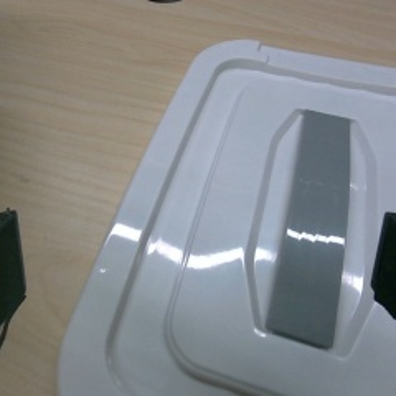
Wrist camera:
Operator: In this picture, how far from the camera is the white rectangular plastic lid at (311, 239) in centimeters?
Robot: 16 cm
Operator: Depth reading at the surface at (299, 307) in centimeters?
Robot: 14 cm
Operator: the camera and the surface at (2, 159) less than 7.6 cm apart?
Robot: Nope
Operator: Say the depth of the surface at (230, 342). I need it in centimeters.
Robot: 14 cm
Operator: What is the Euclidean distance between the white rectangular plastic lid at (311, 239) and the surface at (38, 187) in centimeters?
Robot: 14 cm
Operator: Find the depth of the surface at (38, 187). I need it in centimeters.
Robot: 18 cm
